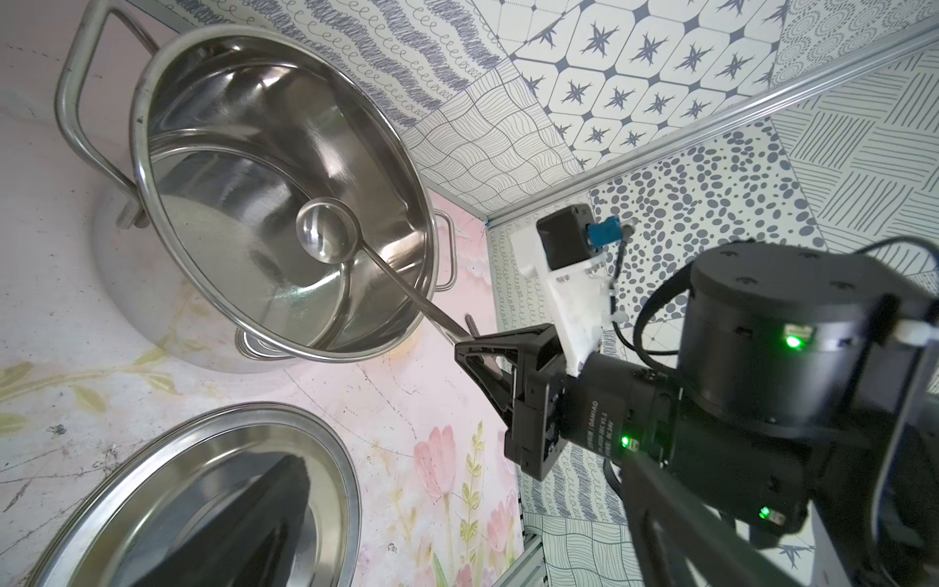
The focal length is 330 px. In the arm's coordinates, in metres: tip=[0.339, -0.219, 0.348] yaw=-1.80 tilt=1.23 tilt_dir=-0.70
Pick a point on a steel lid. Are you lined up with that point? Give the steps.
Steel lid: pixel (193, 469)
Going straight down, the gripper lands at: (146, 484)
Gap right in the image ≈ 0.028 m
Gap up in the image ≈ 0.011 m
Image right, in the arm's axes = (cos(yaw), sin(yaw)) = (cos(-1.80), sin(-1.80)) = (-0.227, -0.974)
Image up, in the arm's axes = (-sin(yaw), cos(yaw)) = (0.974, -0.227)
Move = gap right × image right + gap up × image up = 0.028 × (-0.227, -0.974) + 0.011 × (0.974, -0.227) = (0.004, -0.030) m
Target = tip + move = (0.339, -0.219) + (0.004, -0.030) = (0.343, -0.249) m
Length of the move = √(0.004² + (-0.030)²) = 0.030 m
Lined up (within 0.02 m)? 0.030 ≥ 0.02, so no
